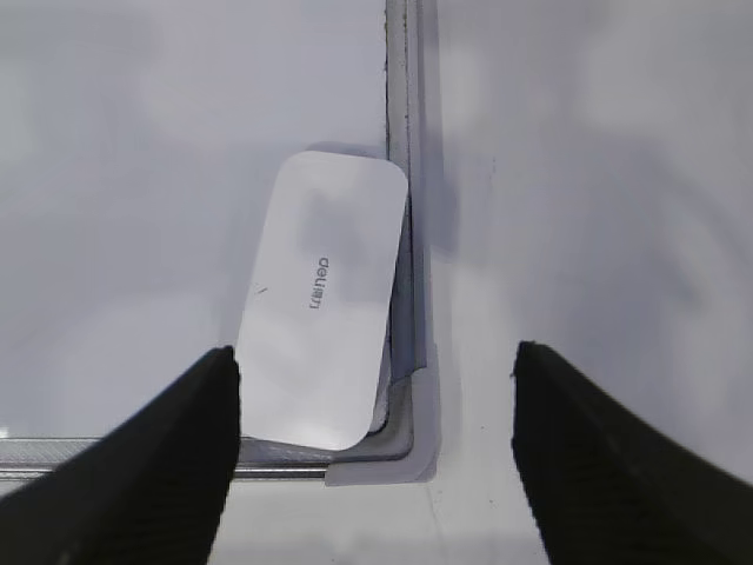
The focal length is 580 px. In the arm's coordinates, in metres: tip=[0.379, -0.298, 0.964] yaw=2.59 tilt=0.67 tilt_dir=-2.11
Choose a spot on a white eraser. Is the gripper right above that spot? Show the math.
White eraser: at (318, 305)
Going straight down, the gripper lands at: (372, 392)
Offset right in the image ≈ -0.023 m
Offset up in the image ≈ 0.035 m
Image right, in the arm's axes = (cos(yaw), sin(yaw)) = (cos(2.59), sin(2.59)) = (-0.852, 0.524)
Image up, in the arm's axes = (-sin(yaw), cos(yaw)) = (-0.524, -0.852)
Move = offset right * image right + offset up * image up = -0.023 * (-0.852, 0.524) + 0.035 * (-0.524, -0.852) = (0.001, -0.042) m
New position = tip + move = (0.379, -0.298) + (0.001, -0.042) = (0.380, -0.340) m
Length of the move = sqrt(0.001^2 + (-0.042)^2) = 0.042 m
Lined up (within 0.02 m)? 0.042 >= 0.02, so no
